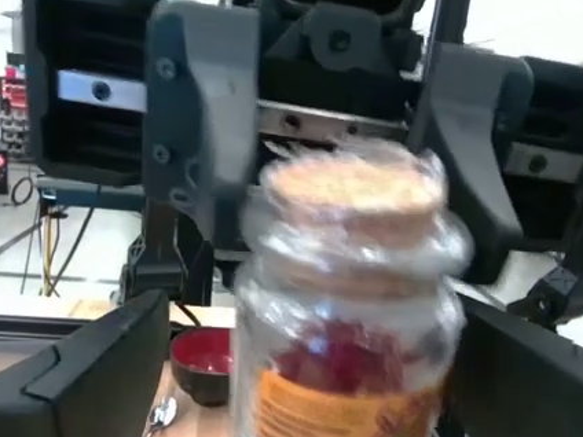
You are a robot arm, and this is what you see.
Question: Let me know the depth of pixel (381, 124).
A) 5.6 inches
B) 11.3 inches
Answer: A)

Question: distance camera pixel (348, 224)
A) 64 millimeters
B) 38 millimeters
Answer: A)

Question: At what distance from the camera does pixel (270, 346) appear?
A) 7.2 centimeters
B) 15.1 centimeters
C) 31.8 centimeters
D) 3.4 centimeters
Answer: A)

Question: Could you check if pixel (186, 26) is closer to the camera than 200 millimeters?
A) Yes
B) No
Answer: A)

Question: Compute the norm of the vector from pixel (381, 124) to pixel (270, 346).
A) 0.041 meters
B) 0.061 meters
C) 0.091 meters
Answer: C)

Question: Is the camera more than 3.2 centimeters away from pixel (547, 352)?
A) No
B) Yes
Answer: B)

